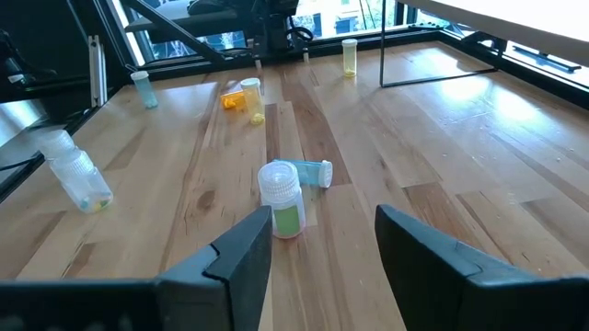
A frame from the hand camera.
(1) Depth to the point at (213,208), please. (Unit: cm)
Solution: 30 cm
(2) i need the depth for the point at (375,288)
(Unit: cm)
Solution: 21 cm
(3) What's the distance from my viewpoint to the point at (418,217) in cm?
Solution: 26 cm
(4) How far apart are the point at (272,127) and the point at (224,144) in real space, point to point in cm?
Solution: 7 cm
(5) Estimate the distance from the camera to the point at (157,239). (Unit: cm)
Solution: 27 cm
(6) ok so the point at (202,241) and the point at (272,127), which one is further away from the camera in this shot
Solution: the point at (272,127)
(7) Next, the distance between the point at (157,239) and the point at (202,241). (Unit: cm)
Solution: 4 cm
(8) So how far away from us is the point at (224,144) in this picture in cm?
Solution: 40 cm
